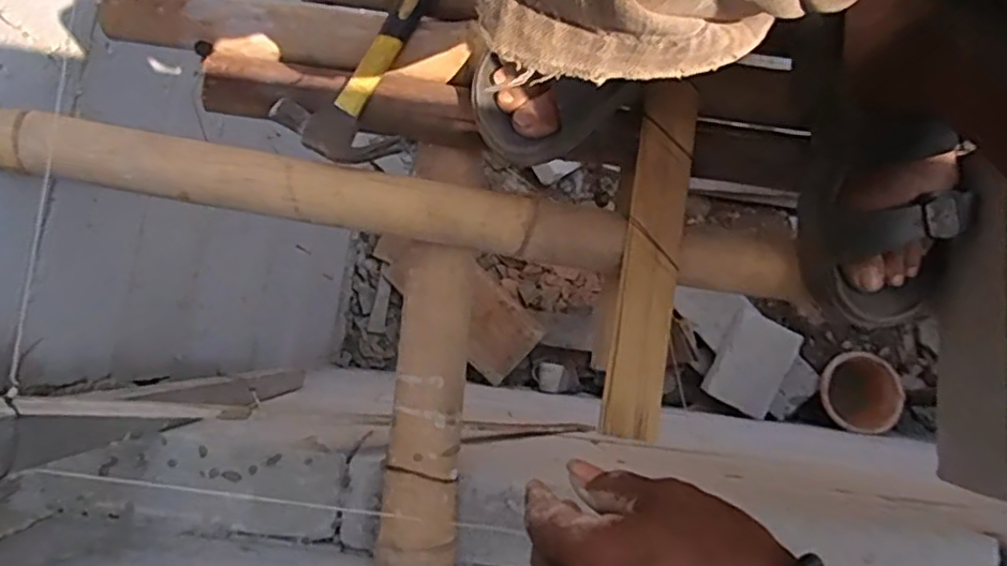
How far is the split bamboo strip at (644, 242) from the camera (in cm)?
56.1
